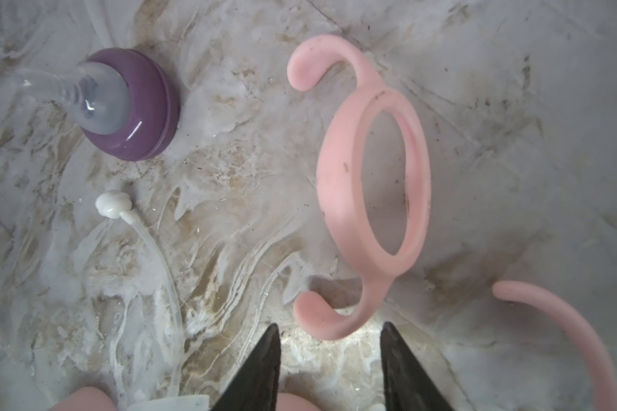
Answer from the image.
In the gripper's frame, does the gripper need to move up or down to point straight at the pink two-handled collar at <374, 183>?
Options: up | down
up
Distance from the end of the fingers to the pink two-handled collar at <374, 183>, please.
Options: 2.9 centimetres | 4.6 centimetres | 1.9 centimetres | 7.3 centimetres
7.3 centimetres
